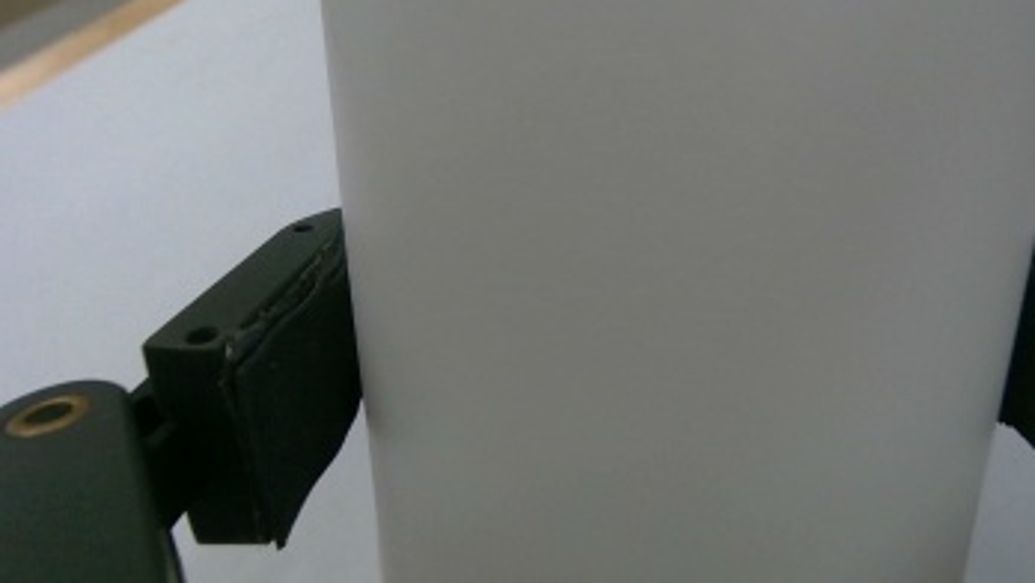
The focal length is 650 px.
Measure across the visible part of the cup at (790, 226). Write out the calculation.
True span: about 7.4 cm
Endpoints: (349, 226), (1033, 226)
Span in pixels = 1033 - 349 = 684 px
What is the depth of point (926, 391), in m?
0.067
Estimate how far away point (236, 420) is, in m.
0.066
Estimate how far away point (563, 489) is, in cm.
6.8
